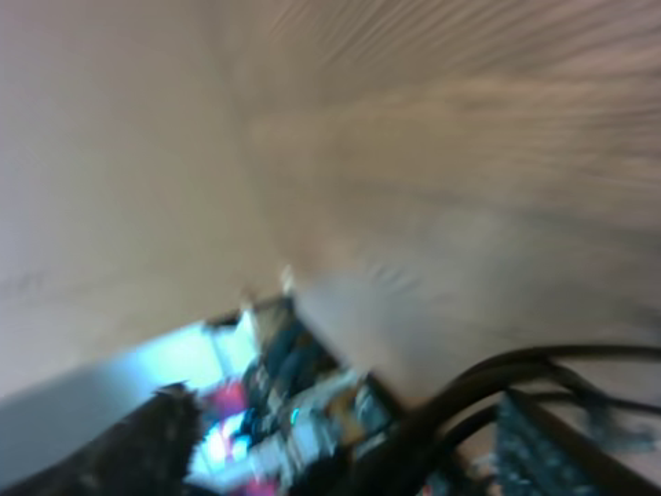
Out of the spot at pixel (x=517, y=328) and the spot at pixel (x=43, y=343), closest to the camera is the spot at pixel (x=517, y=328).
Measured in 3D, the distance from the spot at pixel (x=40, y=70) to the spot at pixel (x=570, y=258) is 85.9 cm.
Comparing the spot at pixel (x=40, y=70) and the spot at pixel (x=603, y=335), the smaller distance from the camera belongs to the spot at pixel (x=603, y=335).
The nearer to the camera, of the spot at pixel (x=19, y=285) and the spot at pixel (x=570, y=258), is the spot at pixel (x=570, y=258).
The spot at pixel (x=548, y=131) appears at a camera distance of 21.2 cm.
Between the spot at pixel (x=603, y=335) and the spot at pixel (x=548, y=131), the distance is 10.8 cm.
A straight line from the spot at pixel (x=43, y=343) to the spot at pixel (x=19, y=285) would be 11.5 cm long.
